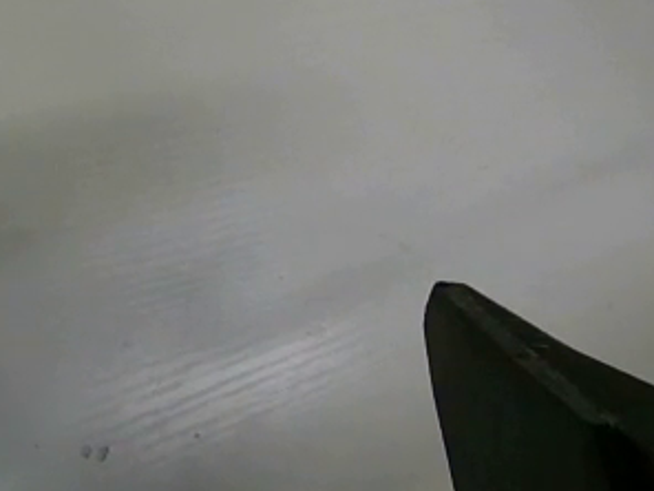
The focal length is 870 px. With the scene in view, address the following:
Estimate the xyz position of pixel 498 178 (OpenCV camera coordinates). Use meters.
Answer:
(0.062, -0.025, 0.326)

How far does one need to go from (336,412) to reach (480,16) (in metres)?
0.149

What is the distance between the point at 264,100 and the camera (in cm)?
26.8

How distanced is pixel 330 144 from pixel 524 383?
0.612 ft

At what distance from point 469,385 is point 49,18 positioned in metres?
0.161

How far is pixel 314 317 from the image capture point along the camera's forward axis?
28.4 centimetres

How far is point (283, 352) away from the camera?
0.278 m

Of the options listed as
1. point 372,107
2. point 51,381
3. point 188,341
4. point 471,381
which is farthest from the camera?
point 372,107

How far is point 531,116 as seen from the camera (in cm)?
33.4

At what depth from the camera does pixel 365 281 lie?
0.967ft

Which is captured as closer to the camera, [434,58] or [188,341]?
[188,341]

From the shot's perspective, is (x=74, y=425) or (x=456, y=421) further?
(x=74, y=425)

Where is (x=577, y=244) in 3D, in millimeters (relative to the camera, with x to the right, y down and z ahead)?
(97, -1, 353)

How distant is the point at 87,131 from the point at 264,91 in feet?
0.194

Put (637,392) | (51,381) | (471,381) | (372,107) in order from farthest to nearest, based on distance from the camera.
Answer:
(372,107) > (51,381) > (471,381) > (637,392)

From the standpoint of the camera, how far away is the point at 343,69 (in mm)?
285

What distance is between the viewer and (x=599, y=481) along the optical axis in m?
0.086

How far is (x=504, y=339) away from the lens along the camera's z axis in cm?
11.6

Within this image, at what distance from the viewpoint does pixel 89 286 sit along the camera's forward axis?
0.240m

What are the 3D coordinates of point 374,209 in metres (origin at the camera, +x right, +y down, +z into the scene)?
(0.015, -0.012, 0.296)

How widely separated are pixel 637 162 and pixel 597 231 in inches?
1.44

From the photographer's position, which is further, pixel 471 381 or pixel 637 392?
pixel 471 381

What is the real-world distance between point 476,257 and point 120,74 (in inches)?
5.84
